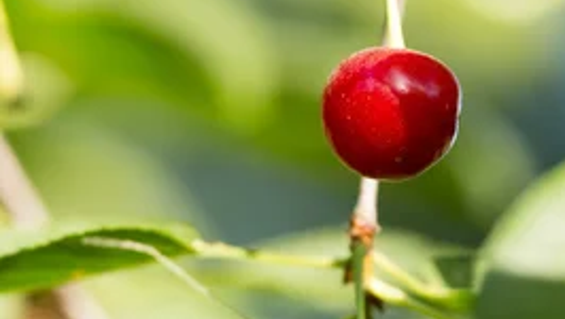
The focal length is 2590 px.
Please work out how wide the red cherry @ (391, 111) is. -> About 2 centimetres, judging by the image.
What's the spatial distance between the red cherry @ (391, 111) and the thin twig @ (372, 186)? -> Around 3 centimetres, point to point.
What's the camera depth reading for the red cherry @ (391, 111)? -> About 33 centimetres from the camera.
